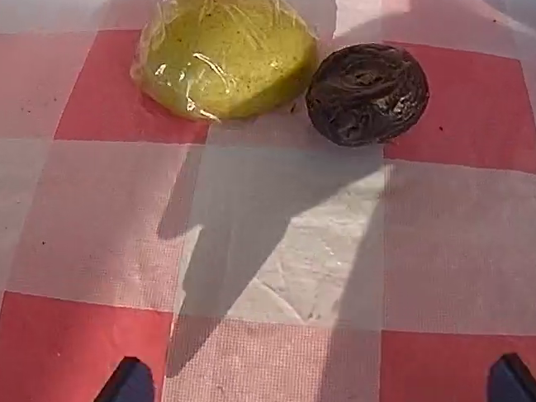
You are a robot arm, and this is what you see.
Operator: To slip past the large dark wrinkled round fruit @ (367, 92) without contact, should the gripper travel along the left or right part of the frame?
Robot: left
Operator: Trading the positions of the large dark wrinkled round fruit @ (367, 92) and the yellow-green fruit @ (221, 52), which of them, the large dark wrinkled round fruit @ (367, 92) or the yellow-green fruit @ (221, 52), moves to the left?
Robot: the large dark wrinkled round fruit
